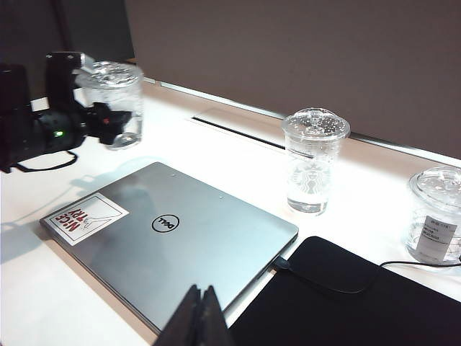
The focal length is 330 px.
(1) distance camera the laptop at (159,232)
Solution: 47.6cm
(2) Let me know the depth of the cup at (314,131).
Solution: 45.7cm
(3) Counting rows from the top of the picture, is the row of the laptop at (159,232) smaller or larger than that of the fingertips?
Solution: Smaller
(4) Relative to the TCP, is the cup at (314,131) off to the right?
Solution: Yes
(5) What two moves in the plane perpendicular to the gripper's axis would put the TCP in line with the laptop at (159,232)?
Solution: 10.6cm to the left; 24.2cm down
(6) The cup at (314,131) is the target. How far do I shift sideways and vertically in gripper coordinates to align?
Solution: 11.3cm to the right; 10.9cm down
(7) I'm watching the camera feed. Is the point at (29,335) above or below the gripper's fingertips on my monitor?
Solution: Below
